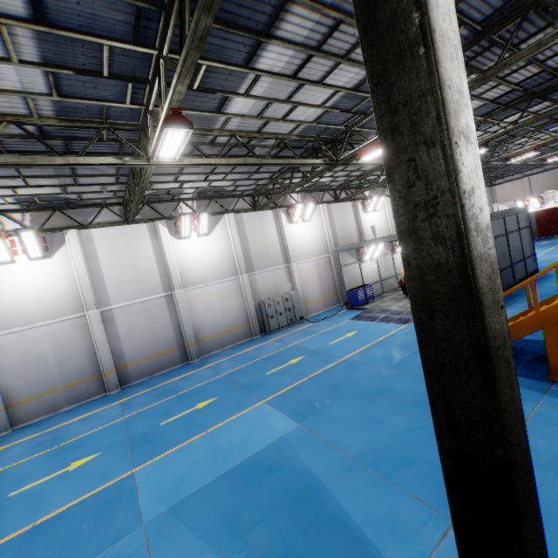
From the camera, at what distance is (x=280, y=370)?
11695mm

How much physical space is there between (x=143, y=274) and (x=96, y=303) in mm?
2531

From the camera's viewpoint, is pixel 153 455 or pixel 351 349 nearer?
pixel 153 455

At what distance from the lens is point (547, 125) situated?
17.3 m

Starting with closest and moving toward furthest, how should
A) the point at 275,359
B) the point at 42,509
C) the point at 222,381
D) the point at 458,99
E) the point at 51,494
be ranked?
the point at 458,99 < the point at 42,509 < the point at 51,494 < the point at 222,381 < the point at 275,359

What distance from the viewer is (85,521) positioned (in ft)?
19.5

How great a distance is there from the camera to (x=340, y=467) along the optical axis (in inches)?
231

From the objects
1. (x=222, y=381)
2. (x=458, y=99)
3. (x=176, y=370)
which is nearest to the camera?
(x=458, y=99)

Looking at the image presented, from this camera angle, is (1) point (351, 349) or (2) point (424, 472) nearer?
(2) point (424, 472)

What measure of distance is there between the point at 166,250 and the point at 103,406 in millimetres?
7829

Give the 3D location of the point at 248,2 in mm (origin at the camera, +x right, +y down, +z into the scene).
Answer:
(-542, -4988, 5027)

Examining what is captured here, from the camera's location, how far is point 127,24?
4.95 m

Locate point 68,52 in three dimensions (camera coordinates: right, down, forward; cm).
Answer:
(-395, -424, 523)

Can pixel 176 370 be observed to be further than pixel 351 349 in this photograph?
Yes

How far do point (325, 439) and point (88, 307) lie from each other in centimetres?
1216

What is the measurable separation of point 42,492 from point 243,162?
434 inches

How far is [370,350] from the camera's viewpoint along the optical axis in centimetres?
1177

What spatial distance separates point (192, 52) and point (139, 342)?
13399 mm

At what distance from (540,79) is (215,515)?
17.8 metres

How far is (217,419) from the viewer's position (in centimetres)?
891

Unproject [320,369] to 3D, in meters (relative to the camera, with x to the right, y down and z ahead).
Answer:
(1.63, 3.55, 10.98)

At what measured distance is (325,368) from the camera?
1095 centimetres

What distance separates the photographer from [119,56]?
556cm
